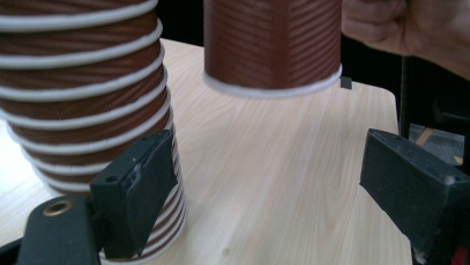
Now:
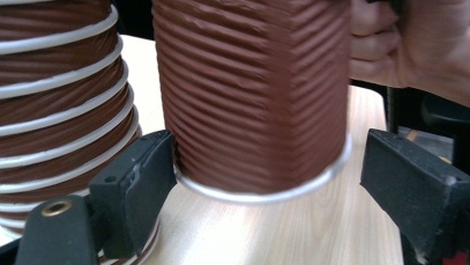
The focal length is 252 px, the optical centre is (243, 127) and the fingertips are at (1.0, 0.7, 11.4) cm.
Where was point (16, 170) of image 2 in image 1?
[84, 155]
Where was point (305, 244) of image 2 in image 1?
[318, 232]
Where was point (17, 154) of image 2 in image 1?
[86, 141]
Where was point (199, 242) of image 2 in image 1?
[220, 227]
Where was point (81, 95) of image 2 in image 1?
[135, 94]
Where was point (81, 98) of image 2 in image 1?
[135, 97]
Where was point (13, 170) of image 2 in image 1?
[81, 155]
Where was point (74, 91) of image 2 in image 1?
[129, 91]
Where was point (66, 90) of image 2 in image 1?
[124, 90]
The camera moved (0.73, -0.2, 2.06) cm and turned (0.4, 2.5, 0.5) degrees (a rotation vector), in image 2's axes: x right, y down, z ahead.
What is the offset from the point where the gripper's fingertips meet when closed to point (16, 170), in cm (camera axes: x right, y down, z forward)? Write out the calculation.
In image 1: (84, 155)
Lens distortion: small
With the camera's turn undone = (84, 155) rotated by (-0.4, -2.5, -0.5) degrees = (68, 159)
Shift in x = 68 - 16 = 52 px
Pixels from centre = 68 - 243 = -175 px
Depth = (focal length * move right - pixels from centre * move ahead) / shift = (252 * 0.73 - (-175) * 2.06) / 52 = (183.96 - (-360.5)) / 52 = 544.46 / 52 = 10.5 cm
Right of the camera = (x - centre x) * depth / focal length = (16 - 243) * 10.5 / 252 = -9.5 cm
Down from the camera = (y - centre y) * depth / focal length = (170 - 127) * 10.5 / 252 = 1.8 cm
Offset = (right, down, depth) - fingertips = (-9.5, 1.8, 10.5) - (1.0, 0.7, 11.4) = (-10.5, 1.1, -0.9) cm
Between the fingers? no
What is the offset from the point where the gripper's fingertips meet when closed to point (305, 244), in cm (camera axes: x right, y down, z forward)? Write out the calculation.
In image 1: (318, 232)
Lens distortion: small
With the camera's turn undone = (318, 232) rotated by (-0.4, -2.5, -0.5) degrees = (307, 232)
Shift in y = 232 - 244 = -12 px
Pixels from centre = 232 - 127 = 105 px
Depth = (focal length * move down - pixels from centre * move ahead) / shift = (252 * (-0.2) - 105 * 2.06) / (-12) = (-50.4 - 216.3) / (-12) = -266.7 / (-12) = 22.2 cm
Right of the camera = (x - centre x) * depth / focal length = (305 - 243) * 22.2 / 252 = 5.5 cm
Down from the camera = (y - centre y) * depth / focal length = (244 - 127) * 22.2 / 252 = 10.3 cm
Offset = (right, down, depth) - fingertips = (5.5, 10.3, 22.2) - (1.0, 0.7, 11.4) = (4.5, 9.6, 10.8) cm
Between the fingers? no
